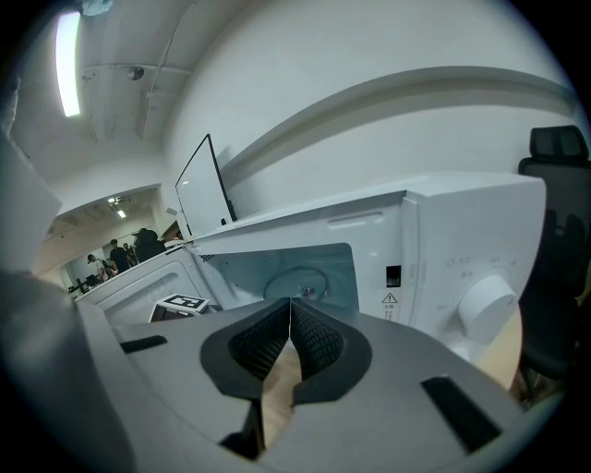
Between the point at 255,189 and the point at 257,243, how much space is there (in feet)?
3.835

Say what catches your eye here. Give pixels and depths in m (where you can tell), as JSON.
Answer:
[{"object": "plate", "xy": [301, 276], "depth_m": 0.406}, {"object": "control dial", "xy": [485, 309]}]

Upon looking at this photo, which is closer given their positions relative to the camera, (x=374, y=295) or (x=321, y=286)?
(x=374, y=295)

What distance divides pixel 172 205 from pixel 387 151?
10.970ft

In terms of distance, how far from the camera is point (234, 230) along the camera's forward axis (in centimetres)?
16.2

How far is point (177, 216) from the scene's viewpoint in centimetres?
226.7

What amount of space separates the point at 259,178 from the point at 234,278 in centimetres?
100.3

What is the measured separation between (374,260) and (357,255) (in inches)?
0.55

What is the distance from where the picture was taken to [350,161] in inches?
28.93

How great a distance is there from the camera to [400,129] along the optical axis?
0.524 meters

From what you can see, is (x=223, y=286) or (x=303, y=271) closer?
(x=223, y=286)

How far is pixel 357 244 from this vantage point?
10.4 cm

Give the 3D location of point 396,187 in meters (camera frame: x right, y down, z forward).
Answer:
(0.068, -0.030, 0.078)

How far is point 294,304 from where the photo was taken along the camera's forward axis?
0.096 metres

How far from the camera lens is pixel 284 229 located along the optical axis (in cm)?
12.8

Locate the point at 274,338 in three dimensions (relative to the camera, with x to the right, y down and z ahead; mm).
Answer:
(-14, 73, 83)

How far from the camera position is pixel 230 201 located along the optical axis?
1013 mm

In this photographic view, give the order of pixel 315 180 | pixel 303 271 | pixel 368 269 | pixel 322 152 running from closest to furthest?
pixel 368 269
pixel 303 271
pixel 322 152
pixel 315 180
